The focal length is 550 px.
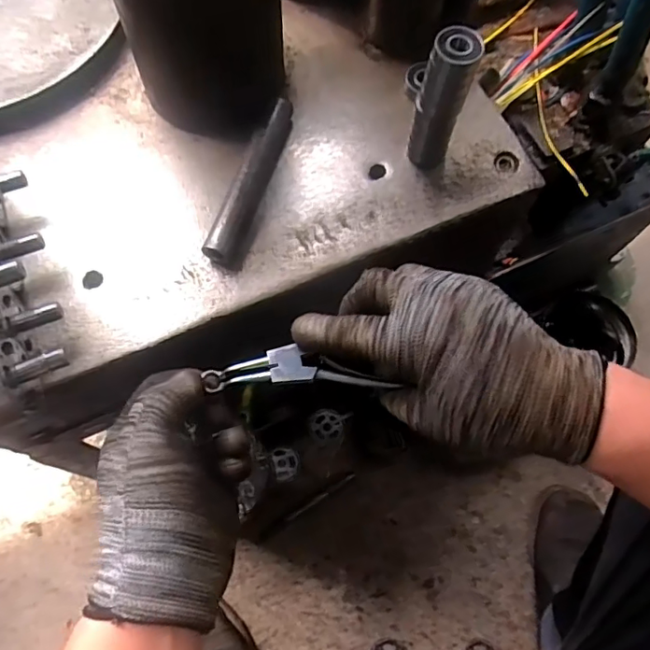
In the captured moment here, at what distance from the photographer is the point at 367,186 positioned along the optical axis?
42.4 cm

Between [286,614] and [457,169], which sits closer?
[457,169]

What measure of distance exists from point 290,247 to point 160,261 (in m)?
0.095

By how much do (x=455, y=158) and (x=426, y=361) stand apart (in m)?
0.213

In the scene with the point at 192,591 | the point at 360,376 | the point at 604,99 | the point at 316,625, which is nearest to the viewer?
the point at 192,591

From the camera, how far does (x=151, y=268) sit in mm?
395

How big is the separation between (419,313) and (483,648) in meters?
0.596

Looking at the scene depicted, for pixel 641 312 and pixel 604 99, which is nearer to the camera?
pixel 604 99

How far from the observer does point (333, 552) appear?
29.48 inches

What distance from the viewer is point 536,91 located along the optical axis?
1.858 feet

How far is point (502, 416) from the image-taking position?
28.8 cm

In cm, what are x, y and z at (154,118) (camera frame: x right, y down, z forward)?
(-13.6, -16.5, 43.8)

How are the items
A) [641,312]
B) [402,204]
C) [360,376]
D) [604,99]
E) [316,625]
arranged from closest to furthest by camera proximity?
[360,376] < [402,204] < [604,99] < [316,625] < [641,312]

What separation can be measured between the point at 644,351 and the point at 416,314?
2.402 feet

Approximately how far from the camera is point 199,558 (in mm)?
286

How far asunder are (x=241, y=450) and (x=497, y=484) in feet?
1.875

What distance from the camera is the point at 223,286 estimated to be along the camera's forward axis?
38.7 centimetres

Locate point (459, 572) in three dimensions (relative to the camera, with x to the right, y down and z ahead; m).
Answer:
(0.184, 0.338, 0.749)

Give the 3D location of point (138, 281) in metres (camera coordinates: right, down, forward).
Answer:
(-0.132, -0.031, 0.389)

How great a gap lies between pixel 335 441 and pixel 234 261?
0.451 m

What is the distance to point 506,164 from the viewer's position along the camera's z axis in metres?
0.438

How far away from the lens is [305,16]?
0.479 metres

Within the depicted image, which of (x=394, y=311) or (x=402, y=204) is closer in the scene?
(x=394, y=311)
